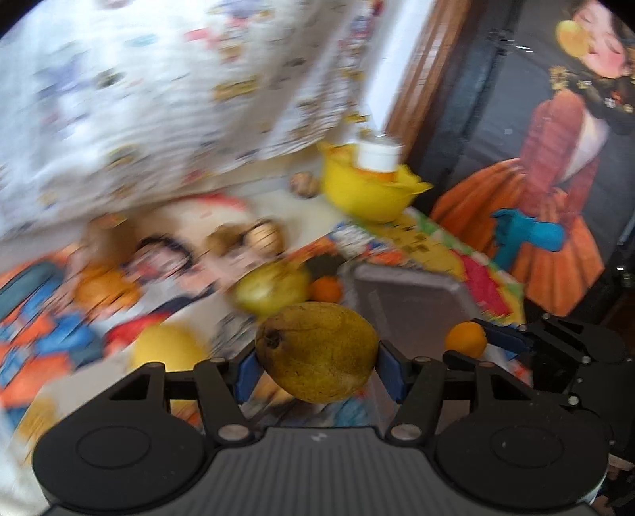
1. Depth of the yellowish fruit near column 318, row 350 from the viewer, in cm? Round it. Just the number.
12
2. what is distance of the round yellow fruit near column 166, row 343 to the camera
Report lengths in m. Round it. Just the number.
0.16
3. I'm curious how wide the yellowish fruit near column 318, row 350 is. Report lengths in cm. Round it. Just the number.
6
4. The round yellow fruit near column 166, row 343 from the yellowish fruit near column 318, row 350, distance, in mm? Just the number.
105
